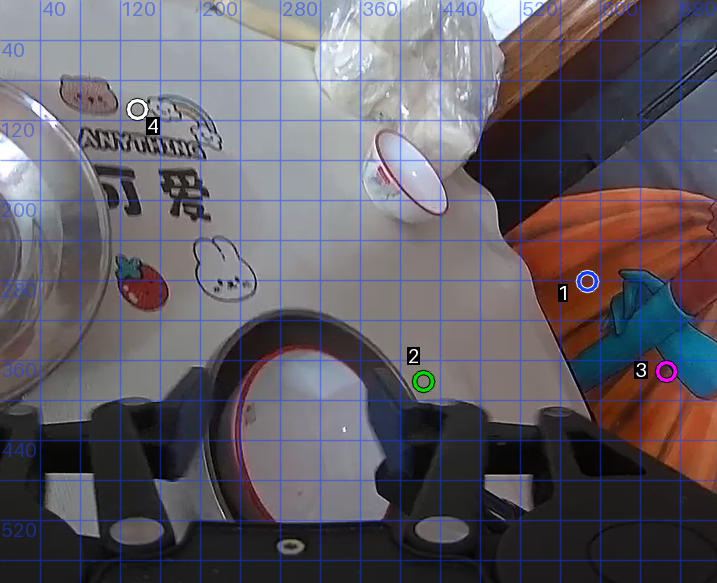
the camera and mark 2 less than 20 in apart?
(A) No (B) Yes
(B) Yes
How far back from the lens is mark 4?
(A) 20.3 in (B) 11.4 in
(B) 11.4 in
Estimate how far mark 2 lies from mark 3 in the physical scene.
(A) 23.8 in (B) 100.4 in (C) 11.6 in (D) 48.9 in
(A) 23.8 in
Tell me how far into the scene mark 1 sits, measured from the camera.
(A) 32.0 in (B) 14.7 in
(A) 32.0 in
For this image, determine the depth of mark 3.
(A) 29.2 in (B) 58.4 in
(A) 29.2 in
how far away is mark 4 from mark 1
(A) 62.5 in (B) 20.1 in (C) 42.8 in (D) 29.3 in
(D) 29.3 in
